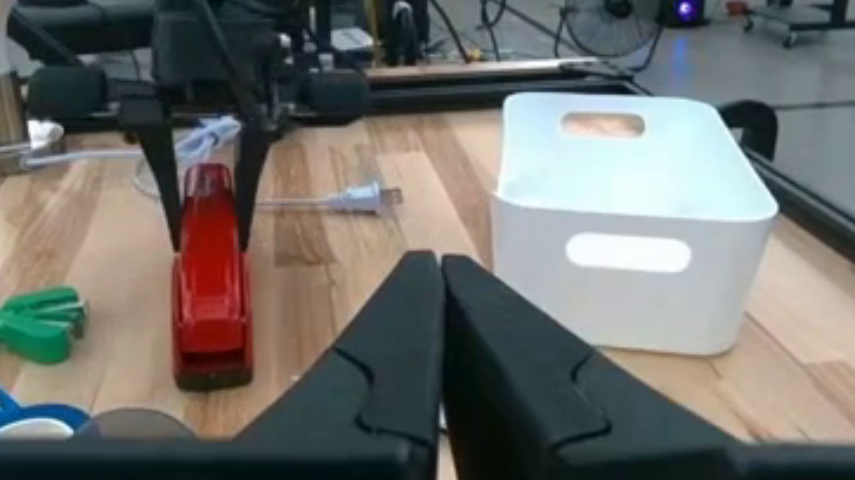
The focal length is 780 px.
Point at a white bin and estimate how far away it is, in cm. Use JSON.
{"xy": [631, 216], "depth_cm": 37.7}
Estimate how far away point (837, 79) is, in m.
3.95
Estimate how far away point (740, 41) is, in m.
4.72
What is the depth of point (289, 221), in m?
0.55
